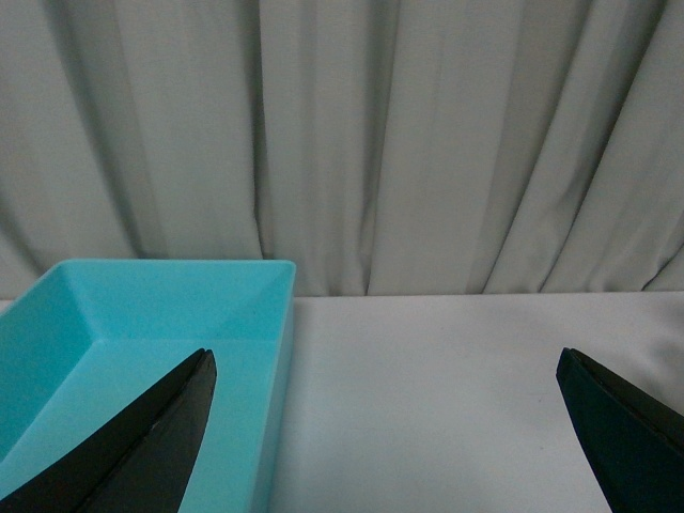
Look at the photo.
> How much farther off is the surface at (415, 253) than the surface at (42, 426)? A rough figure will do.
approx. 13 centimeters
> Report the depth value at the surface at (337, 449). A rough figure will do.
approx. 36 centimeters
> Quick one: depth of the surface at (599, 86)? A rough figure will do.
approx. 39 centimeters
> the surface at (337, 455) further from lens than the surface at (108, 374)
nope
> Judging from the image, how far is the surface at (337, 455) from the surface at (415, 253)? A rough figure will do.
approx. 24 centimeters
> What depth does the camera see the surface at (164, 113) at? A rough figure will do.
approx. 39 centimeters
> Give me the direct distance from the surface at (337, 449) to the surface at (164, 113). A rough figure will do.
approx. 34 centimeters
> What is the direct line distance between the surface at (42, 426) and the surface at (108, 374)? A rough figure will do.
approx. 7 centimeters
